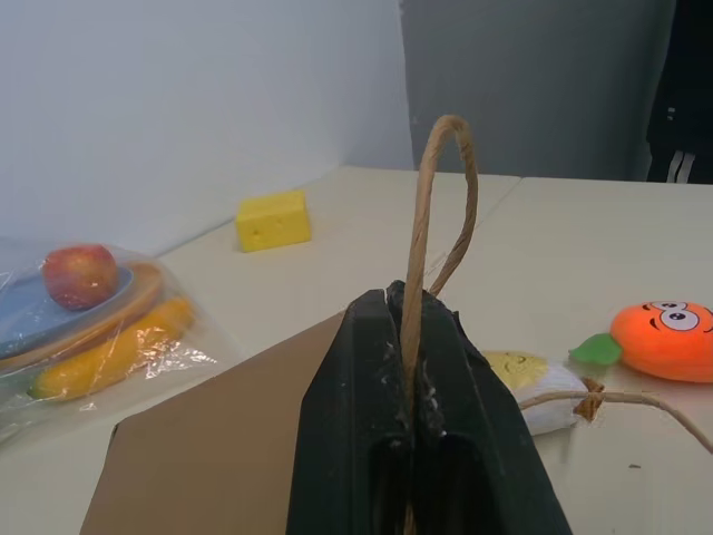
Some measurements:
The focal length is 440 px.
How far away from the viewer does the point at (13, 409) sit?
35.1 cm

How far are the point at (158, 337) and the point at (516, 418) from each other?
39.6 cm

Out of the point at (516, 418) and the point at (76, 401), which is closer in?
the point at (516, 418)

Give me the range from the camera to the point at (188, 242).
67.7 cm

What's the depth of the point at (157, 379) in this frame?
37.7 cm

